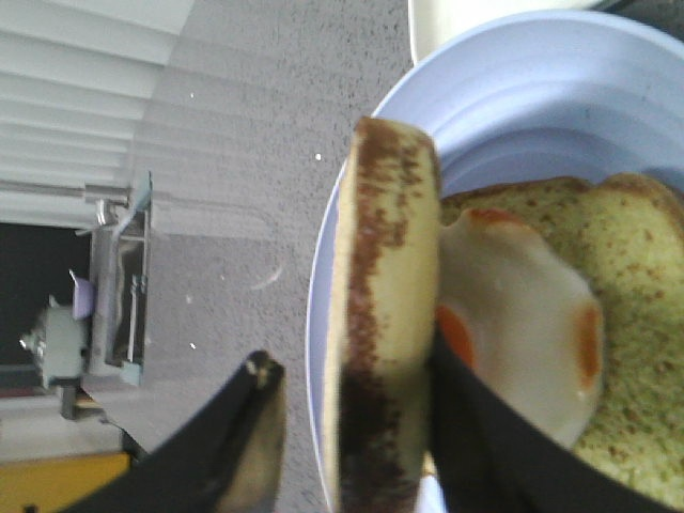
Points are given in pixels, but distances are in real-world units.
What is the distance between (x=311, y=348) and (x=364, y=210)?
186 millimetres

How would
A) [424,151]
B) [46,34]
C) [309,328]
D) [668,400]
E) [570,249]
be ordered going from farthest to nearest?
[46,34]
[309,328]
[570,249]
[668,400]
[424,151]

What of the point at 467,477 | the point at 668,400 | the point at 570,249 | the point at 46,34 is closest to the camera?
the point at 467,477

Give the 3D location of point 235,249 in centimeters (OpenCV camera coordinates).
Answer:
(-9.7, 0.5, 49.6)

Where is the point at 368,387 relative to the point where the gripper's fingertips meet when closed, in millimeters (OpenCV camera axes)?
(3, -5, -17)

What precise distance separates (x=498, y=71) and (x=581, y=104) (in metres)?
0.031

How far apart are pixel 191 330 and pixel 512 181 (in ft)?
1.591

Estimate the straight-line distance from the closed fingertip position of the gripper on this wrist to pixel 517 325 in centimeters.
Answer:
6.1

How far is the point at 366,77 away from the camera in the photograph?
30.8 cm

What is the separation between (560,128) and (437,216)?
0.358 feet

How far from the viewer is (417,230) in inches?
3.95

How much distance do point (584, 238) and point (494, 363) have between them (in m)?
0.044

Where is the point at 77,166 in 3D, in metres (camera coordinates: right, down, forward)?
(-0.670, -0.200, 1.360)

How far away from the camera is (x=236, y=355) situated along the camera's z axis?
0.469 meters

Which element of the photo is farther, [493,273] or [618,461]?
[493,273]

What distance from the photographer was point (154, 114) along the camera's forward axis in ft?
3.184

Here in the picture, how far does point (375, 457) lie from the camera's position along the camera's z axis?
0.102 metres

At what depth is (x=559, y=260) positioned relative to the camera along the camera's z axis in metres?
0.146

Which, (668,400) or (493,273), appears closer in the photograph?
(668,400)

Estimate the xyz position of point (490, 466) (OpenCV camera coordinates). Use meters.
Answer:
(0.020, 0.029, 0.070)

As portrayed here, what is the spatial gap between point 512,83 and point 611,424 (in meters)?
0.116

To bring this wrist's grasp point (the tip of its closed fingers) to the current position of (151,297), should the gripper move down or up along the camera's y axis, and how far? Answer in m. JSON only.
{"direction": "down", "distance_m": 0.054}

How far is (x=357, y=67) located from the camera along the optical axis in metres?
0.318

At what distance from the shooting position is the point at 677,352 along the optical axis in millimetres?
124

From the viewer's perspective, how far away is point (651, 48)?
0.439 feet

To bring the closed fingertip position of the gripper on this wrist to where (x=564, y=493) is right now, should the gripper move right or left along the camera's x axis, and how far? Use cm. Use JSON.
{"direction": "right", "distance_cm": 2.4}

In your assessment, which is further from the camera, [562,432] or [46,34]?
[46,34]
